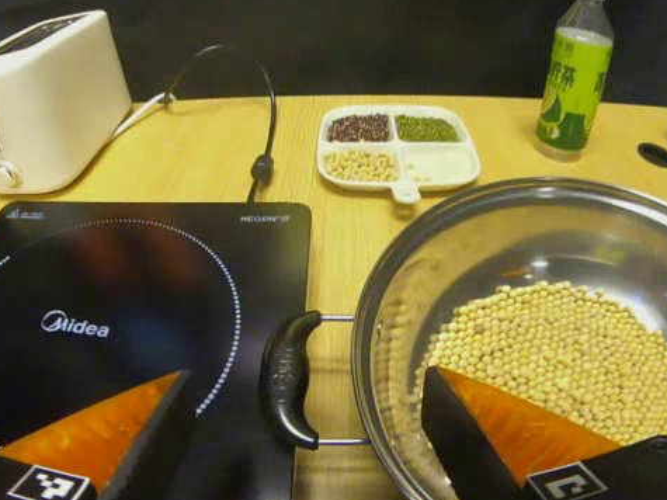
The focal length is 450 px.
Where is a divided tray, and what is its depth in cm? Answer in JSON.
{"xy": [398, 149], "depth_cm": 44.1}
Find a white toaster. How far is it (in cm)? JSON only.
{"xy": [38, 97], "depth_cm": 36.1}
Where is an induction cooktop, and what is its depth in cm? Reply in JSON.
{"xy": [96, 340], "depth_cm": 21.9}
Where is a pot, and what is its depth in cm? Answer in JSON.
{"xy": [568, 340], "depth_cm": 24.0}
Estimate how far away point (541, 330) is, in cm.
24.9
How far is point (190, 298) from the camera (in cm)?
25.0
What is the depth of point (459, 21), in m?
0.579
